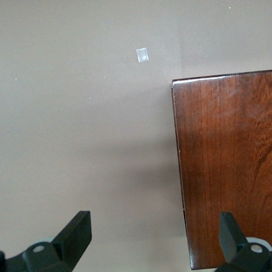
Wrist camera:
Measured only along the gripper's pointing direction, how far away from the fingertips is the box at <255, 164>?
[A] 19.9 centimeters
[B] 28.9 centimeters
A

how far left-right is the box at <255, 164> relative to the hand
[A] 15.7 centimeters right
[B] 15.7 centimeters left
A

